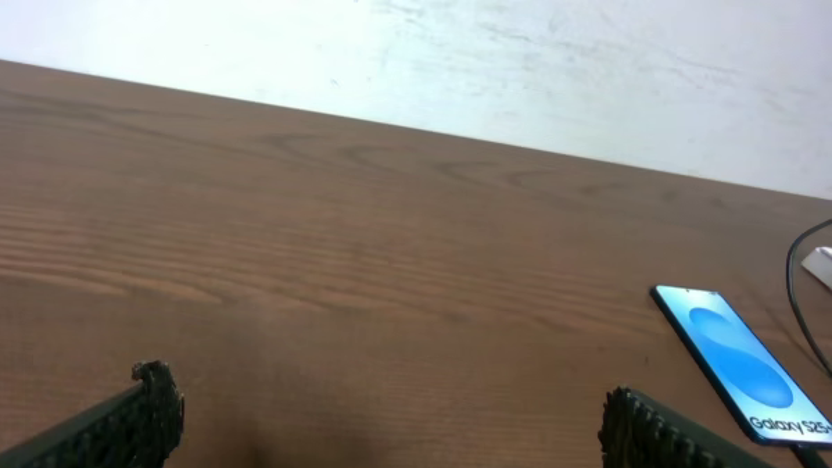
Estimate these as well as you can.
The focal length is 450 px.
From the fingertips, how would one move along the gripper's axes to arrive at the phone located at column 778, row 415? 28.4cm right, 18.1cm down and 17.0cm forward.
